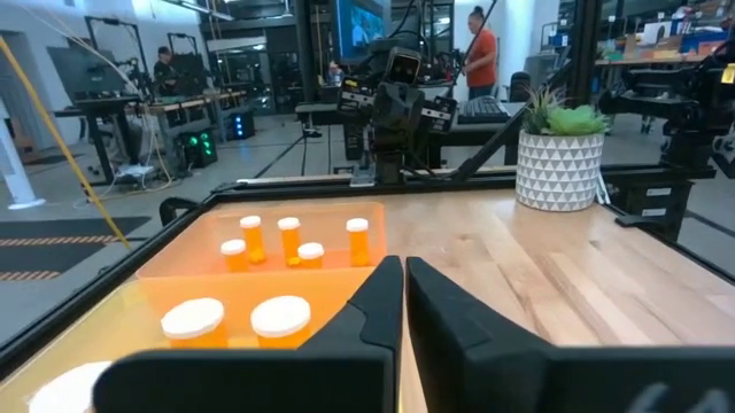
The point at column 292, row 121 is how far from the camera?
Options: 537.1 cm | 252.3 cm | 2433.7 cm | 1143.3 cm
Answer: 537.1 cm
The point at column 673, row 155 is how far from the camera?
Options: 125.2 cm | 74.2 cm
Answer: 74.2 cm
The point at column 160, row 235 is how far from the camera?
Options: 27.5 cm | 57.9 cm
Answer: 57.9 cm
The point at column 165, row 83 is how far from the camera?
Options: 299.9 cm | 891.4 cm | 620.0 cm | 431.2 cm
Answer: 431.2 cm
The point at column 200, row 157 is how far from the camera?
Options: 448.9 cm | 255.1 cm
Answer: 448.9 cm
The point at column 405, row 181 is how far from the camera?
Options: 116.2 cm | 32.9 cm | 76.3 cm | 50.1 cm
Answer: 76.3 cm
